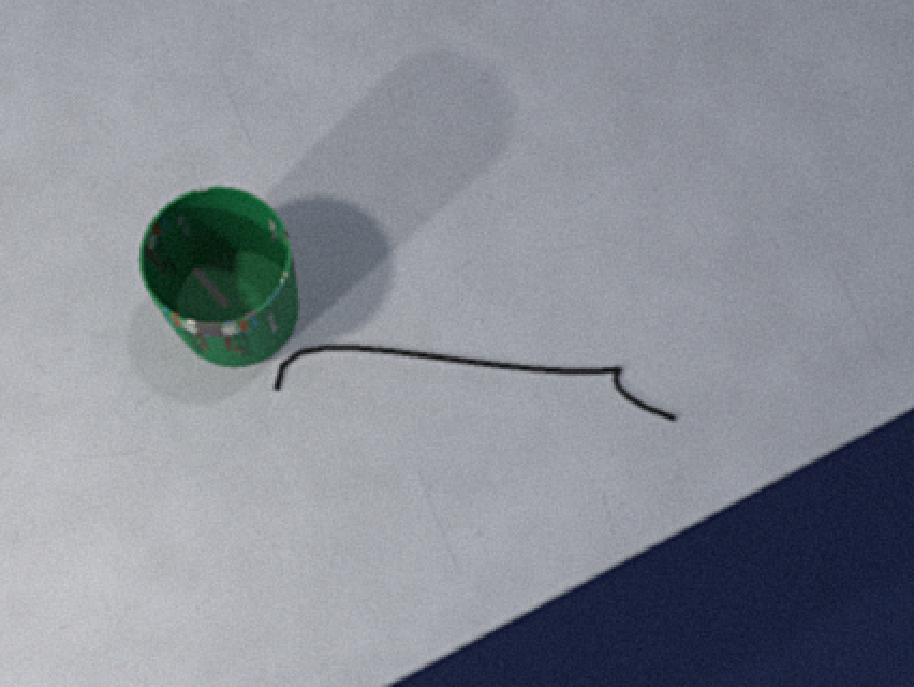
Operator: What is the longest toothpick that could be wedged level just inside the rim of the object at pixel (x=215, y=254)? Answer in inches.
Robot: 3.7 inches.
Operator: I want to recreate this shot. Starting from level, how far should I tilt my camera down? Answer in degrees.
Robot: 74 degrees.
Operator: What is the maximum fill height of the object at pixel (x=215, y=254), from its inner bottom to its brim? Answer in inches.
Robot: 4.5 inches.
